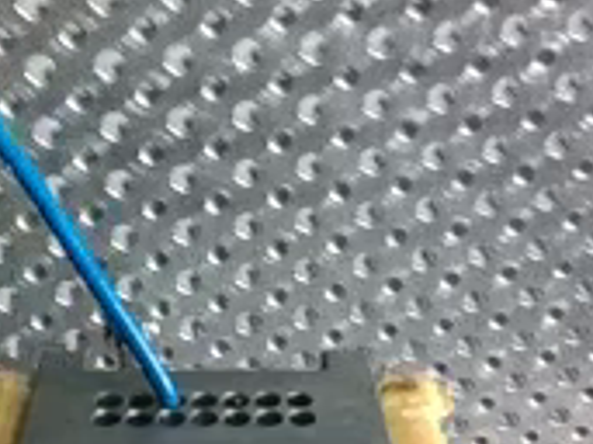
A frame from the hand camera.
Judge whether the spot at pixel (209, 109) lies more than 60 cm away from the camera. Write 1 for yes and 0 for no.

0

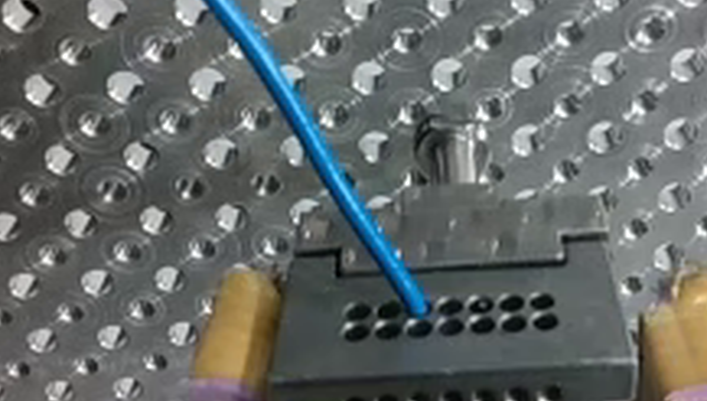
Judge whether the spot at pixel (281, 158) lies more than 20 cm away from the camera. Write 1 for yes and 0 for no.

1

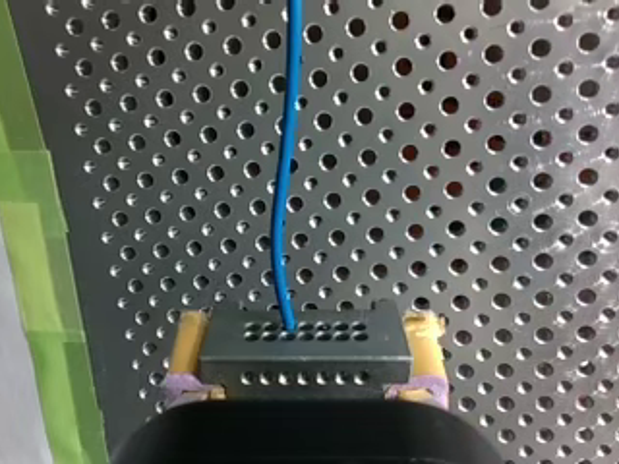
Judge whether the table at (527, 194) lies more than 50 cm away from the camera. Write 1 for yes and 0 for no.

0

